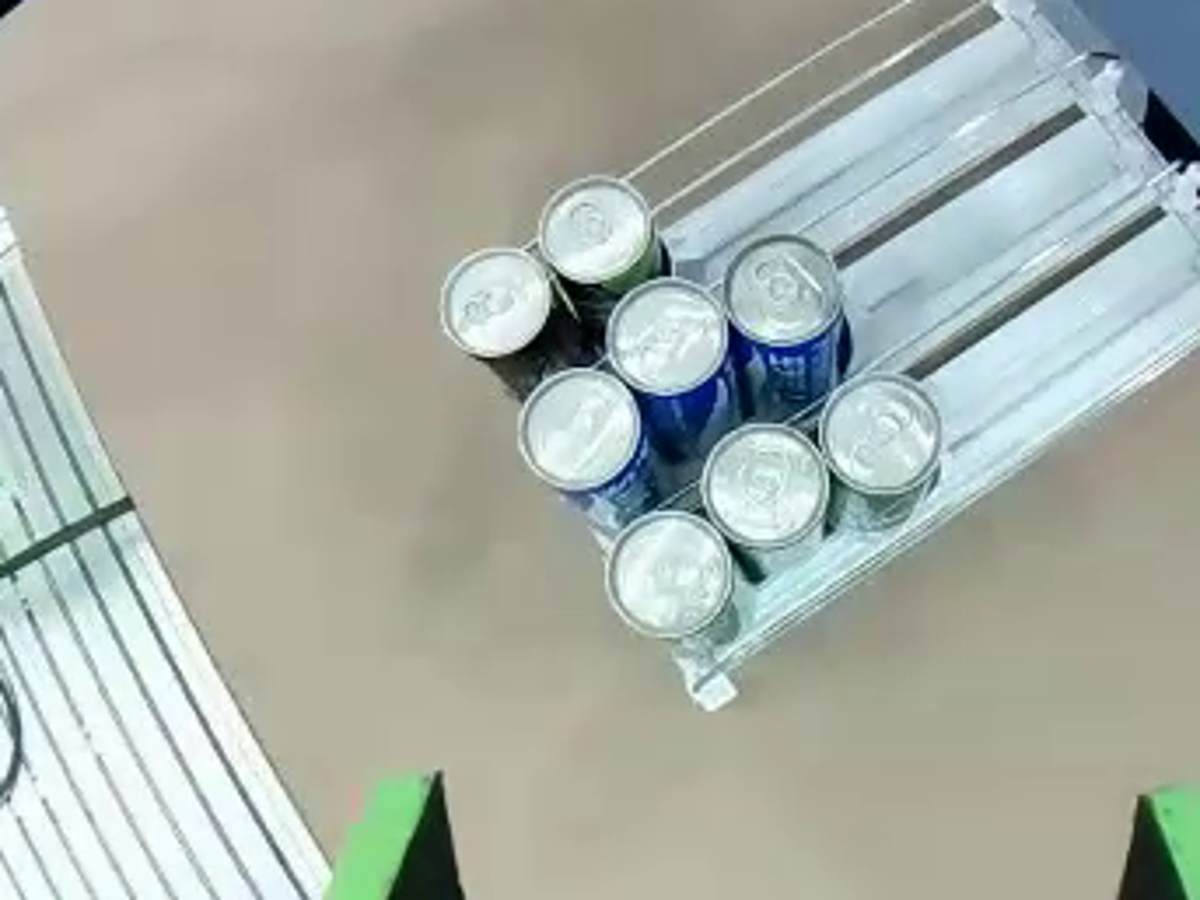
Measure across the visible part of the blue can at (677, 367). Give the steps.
Physical size: about 4.4 cm
Edges: (635, 389), (729, 342)
Size in the image = sqrt((729 - 635)^2 + (389 - 342)^2) = 105 px
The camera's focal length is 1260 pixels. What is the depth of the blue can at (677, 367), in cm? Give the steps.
Depth = focal length * physical size / size in the image = 1260 * 4.4 / 105 = 52.8 cm
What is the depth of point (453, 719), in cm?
64.0
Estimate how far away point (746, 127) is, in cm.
69.9
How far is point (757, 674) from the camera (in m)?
0.64
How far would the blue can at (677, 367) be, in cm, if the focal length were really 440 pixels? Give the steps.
Depth = focal length * physical size / size in the image = 440 * 4.4 / 105 = 18.4 cm
